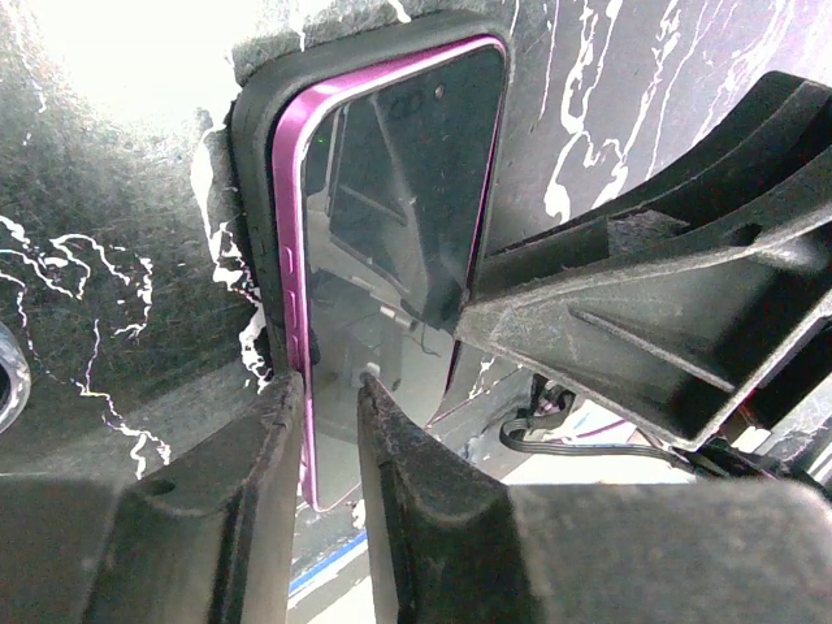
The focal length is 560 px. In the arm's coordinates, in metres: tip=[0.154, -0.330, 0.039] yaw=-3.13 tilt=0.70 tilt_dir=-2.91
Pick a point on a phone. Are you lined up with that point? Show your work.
Phone: pixel (380, 142)
Spot straight below the gripper: (313, 370)
Offset right in the image ~ 0.021 m
Offset up in the image ~ 0.059 m
Image right, in the arm's axes = (cos(yaw), sin(yaw)) = (cos(-3.13), sin(-3.13)) = (-1.000, -0.012)
Image up, in the arm's axes = (-sin(yaw), cos(yaw)) = (0.012, -1.000)
Move = offset right * image right + offset up * image up = 0.021 * (-1.000, -0.012) + 0.059 * (0.012, -1.000) = (-0.020, -0.059) m
Target = tip + move = (0.154, -0.330) + (-0.020, -0.059) = (0.134, -0.389) m
Length of the move = sqrt((-0.020)**2 + (-0.059)**2) = 0.062 m
Lined up (within 0.02 m)? 0.062 >= 0.02, so no
